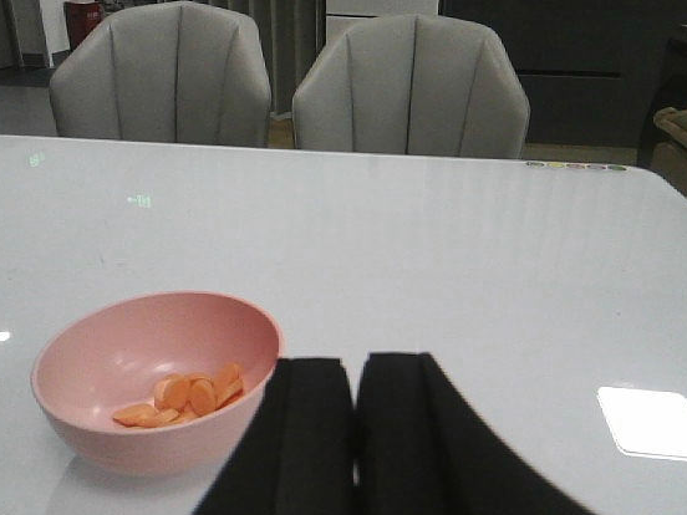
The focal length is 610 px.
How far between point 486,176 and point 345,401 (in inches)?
29.84

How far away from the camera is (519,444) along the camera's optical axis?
375 millimetres

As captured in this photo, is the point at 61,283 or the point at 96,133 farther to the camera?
the point at 96,133

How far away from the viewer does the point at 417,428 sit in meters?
0.10

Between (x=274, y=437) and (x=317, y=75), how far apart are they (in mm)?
1226

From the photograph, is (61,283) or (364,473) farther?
(61,283)

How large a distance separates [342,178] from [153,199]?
239mm

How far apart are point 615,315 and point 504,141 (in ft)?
2.47

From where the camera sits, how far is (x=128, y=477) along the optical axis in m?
0.34

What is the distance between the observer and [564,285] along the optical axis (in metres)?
0.56

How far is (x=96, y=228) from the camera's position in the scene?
0.64 metres

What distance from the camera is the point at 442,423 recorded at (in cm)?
9.1

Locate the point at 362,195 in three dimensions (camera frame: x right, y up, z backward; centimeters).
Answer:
(2.4, 7.5, -74.5)

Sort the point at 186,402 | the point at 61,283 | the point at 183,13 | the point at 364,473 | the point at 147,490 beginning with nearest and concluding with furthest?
the point at 364,473 → the point at 147,490 → the point at 186,402 → the point at 61,283 → the point at 183,13

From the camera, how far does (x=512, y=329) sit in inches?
19.17

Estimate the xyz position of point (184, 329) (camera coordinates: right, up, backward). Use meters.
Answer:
(-0.107, -0.048, -0.414)

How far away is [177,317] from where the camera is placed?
0.41m

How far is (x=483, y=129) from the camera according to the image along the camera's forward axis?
1237 mm

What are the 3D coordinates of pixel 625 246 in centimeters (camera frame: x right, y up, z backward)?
(28.9, 1.1, -63.4)

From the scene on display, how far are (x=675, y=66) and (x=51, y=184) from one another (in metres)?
1.94

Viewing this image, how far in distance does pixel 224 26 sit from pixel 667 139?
1.13m

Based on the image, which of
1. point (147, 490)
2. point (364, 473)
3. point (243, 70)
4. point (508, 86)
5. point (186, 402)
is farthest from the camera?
point (243, 70)

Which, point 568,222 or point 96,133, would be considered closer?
point 568,222
